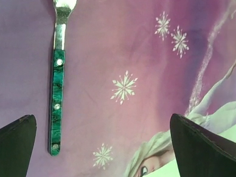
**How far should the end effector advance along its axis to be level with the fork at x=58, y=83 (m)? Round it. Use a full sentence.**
Along the gripper's pointing direction, the fork at x=58, y=83 lies ahead of the fingertips by 0.08 metres.

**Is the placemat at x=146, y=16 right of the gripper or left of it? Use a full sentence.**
To grasp the placemat at x=146, y=16, the jaws have to slide right.

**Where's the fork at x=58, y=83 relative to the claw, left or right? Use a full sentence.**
In the photo, the fork at x=58, y=83 is found to the left of the gripper.

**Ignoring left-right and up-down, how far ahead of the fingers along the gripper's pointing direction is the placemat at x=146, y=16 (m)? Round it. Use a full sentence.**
Measured along the approach axis, the fingertips are short of the placemat at x=146, y=16 by 0.18 metres.

